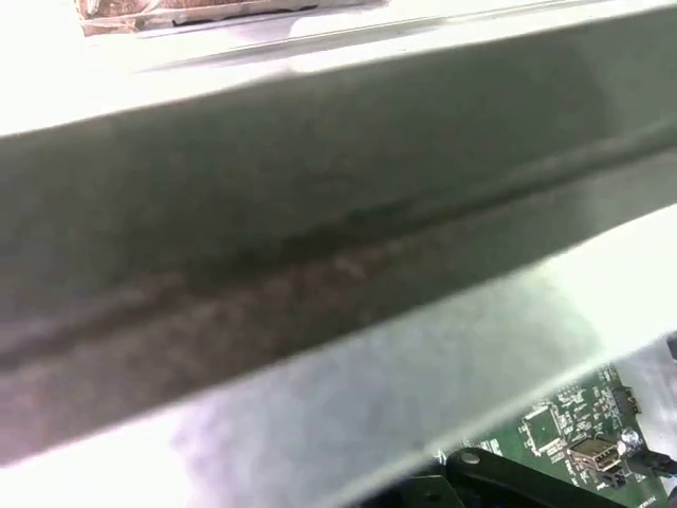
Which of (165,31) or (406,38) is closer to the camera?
(165,31)

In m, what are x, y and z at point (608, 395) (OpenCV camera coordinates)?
(0.129, 0.065, 0.197)

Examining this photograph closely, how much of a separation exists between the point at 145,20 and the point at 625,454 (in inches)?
11.78

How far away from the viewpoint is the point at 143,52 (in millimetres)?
191

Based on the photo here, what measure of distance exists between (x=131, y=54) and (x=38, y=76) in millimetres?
40

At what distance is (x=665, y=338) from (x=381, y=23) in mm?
231

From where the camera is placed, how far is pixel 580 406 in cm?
19.2

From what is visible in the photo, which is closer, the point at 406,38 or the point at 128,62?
the point at 128,62

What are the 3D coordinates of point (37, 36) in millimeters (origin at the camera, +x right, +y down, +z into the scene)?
(-130, -97, 181)

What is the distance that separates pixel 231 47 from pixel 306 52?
37 millimetres

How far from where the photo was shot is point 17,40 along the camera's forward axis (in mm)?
180

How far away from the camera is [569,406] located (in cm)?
19.1

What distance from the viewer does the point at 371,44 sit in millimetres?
222

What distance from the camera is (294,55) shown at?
0.692ft

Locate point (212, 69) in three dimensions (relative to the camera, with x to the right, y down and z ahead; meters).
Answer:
(-0.059, -0.090, 0.199)

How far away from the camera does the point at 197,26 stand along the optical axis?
0.199 metres

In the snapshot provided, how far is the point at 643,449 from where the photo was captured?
196 mm

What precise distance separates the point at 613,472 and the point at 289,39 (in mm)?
251

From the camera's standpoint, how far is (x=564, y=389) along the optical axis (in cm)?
19.2
